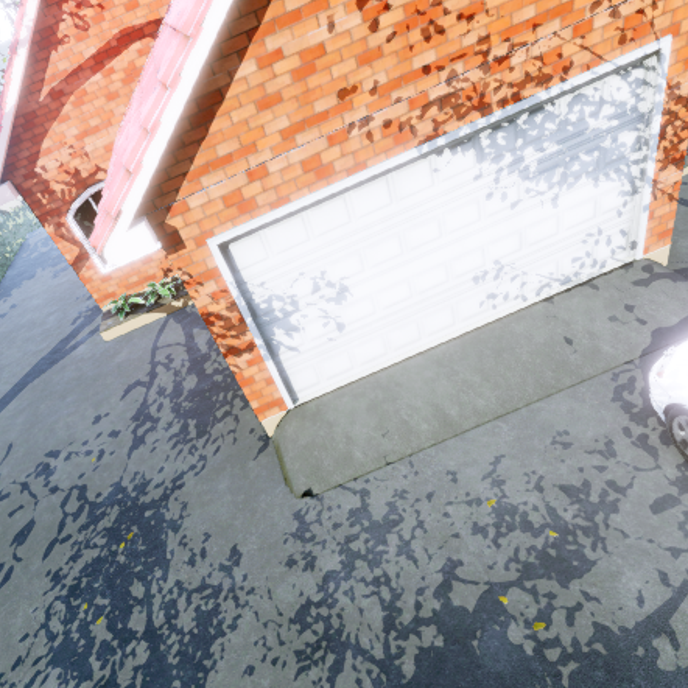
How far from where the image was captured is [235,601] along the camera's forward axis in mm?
5002

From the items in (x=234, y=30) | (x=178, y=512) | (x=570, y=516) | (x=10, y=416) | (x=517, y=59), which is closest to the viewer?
(x=234, y=30)

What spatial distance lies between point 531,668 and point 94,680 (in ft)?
14.2

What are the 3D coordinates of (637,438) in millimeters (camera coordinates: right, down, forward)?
(3056, 1026, 5415)

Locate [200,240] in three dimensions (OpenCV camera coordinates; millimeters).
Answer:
(-1513, -1045, 5238)

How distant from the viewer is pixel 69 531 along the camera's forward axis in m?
6.45

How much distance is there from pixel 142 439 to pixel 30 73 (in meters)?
6.73

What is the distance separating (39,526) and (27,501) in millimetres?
745

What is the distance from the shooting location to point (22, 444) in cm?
845

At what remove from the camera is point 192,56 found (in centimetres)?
422

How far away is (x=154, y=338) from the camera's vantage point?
10124mm

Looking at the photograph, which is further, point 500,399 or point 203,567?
point 500,399

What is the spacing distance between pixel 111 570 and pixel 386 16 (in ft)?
21.7

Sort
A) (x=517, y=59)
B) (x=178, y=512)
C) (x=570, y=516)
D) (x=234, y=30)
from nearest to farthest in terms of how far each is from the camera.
(x=234, y=30) < (x=570, y=516) < (x=517, y=59) < (x=178, y=512)

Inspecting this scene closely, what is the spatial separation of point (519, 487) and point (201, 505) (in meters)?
3.88

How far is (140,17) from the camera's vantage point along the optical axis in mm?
9102

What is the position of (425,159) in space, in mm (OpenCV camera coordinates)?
(844, -1925, 5715)

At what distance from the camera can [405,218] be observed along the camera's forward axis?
5987 mm

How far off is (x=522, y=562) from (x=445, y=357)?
2.86 meters

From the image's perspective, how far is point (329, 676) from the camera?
4.20m

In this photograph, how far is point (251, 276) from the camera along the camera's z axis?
18.8 feet

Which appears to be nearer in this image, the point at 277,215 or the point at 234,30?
the point at 234,30

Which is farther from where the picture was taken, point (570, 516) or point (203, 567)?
point (203, 567)
